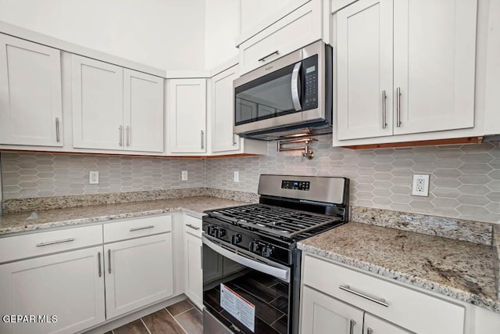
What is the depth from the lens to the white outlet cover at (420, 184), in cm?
125.7
